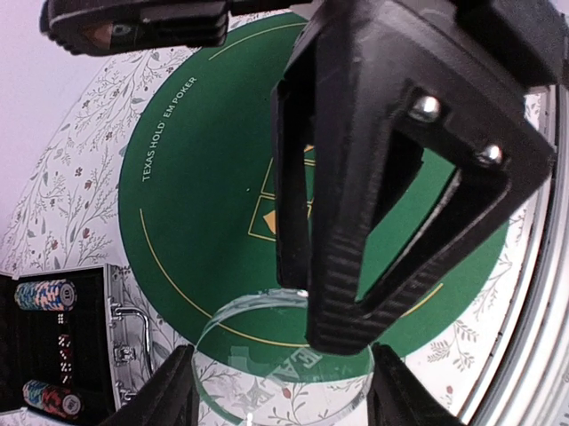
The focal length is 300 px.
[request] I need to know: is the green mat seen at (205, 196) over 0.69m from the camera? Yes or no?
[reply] No
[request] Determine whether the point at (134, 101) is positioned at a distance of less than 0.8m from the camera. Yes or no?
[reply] Yes
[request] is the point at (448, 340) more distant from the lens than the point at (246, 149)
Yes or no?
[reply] No
